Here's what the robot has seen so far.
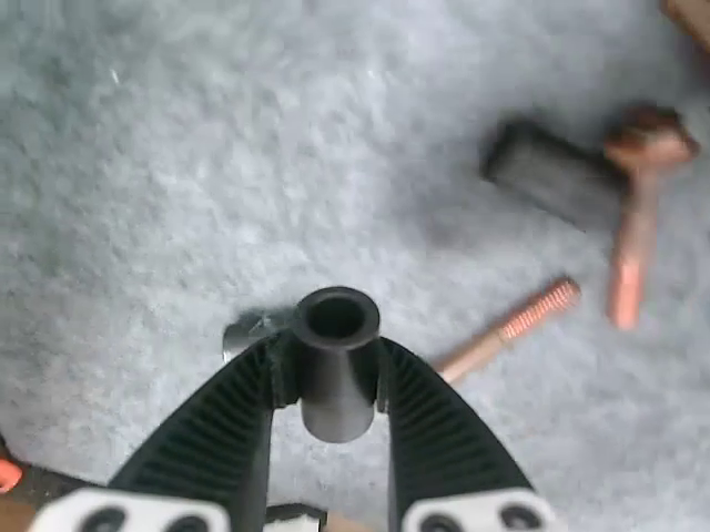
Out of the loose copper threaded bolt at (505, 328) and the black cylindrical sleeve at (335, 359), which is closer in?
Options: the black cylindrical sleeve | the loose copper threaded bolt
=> the black cylindrical sleeve
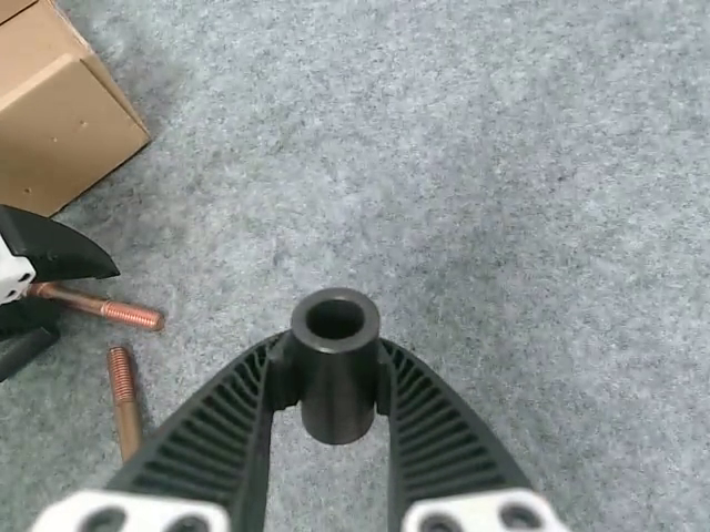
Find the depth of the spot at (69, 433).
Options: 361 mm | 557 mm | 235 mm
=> 235 mm
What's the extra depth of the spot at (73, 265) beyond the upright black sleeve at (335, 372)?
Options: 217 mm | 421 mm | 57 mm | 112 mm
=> 112 mm
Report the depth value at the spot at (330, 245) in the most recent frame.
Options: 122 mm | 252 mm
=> 252 mm
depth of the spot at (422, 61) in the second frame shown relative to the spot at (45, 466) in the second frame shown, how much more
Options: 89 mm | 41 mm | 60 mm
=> 60 mm
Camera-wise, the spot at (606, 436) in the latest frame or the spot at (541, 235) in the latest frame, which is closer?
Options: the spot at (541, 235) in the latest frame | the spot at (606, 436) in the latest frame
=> the spot at (606, 436) in the latest frame
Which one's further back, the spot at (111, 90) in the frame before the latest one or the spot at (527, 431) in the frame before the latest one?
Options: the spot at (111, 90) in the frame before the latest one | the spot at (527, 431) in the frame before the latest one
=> the spot at (527, 431) in the frame before the latest one
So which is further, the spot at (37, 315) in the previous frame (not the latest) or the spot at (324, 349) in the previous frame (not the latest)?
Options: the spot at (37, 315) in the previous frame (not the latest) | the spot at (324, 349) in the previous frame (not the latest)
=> the spot at (37, 315) in the previous frame (not the latest)
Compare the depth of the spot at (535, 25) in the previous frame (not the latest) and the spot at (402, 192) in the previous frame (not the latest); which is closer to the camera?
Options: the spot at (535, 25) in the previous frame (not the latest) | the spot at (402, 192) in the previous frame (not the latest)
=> the spot at (535, 25) in the previous frame (not the latest)
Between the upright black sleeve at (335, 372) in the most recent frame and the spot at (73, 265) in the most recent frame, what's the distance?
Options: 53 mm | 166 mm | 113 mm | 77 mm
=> 166 mm
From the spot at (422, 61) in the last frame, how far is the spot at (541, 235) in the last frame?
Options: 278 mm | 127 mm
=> 127 mm
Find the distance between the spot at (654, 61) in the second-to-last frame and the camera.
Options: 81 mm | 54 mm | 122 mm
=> 122 mm
